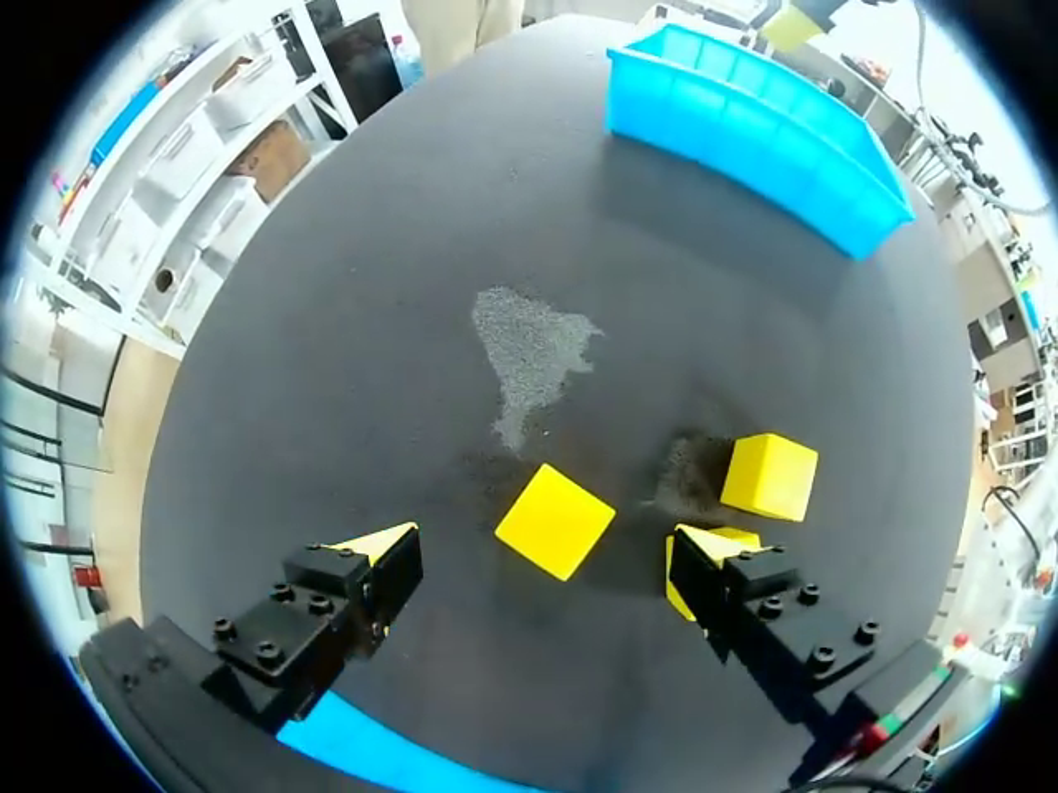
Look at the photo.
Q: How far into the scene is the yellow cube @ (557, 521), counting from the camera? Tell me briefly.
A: Looking through the camera, the yellow cube @ (557, 521) is about 111 mm away.
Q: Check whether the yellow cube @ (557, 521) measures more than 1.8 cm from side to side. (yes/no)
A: yes
